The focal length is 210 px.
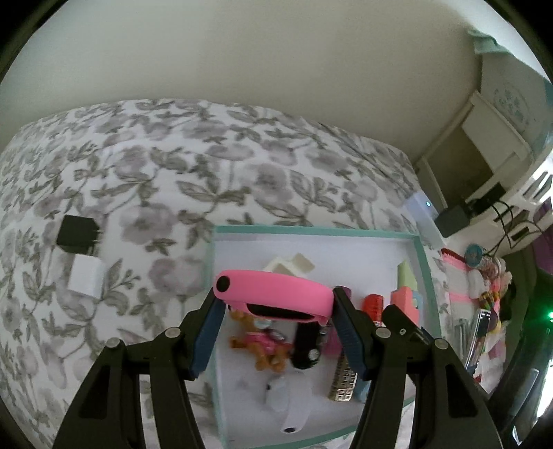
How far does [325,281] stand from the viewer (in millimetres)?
236

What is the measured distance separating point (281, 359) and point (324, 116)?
0.462 meters

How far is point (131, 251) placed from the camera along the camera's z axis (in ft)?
0.655

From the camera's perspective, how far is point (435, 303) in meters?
0.229

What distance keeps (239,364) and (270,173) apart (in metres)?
0.238

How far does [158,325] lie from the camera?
0.176m

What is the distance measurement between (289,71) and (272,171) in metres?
0.243

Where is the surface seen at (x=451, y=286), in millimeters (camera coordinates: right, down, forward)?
(345, 96, 303)

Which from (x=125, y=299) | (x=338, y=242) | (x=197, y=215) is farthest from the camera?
(x=338, y=242)

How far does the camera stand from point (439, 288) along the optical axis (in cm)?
28.0

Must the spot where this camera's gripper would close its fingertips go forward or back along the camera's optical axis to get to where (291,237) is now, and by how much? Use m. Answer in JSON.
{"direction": "forward", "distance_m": 0.109}

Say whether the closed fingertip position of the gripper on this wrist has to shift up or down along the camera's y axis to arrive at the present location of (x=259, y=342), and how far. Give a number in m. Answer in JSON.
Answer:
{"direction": "down", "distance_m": 0.057}

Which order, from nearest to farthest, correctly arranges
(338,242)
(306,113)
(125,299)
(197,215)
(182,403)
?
(182,403) < (125,299) < (197,215) < (338,242) < (306,113)

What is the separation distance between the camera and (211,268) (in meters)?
0.195

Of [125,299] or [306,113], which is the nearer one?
[125,299]

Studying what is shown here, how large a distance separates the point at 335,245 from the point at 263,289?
18.1cm

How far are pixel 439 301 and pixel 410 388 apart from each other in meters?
0.156

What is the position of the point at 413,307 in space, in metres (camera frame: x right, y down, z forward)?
(0.117, 0.060, 0.145)

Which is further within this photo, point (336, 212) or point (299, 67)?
point (299, 67)

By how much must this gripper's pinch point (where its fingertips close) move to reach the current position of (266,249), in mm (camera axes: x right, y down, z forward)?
(-10, -21, 106)

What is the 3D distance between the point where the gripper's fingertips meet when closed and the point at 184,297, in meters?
0.116

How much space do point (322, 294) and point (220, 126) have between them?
32.7cm

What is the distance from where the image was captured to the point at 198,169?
26.5cm

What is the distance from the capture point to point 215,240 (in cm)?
22.4

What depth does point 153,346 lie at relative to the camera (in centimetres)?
6.7

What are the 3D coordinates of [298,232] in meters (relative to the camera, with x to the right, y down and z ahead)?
(0.026, -0.005, 0.234)

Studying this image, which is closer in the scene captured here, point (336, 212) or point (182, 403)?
point (182, 403)
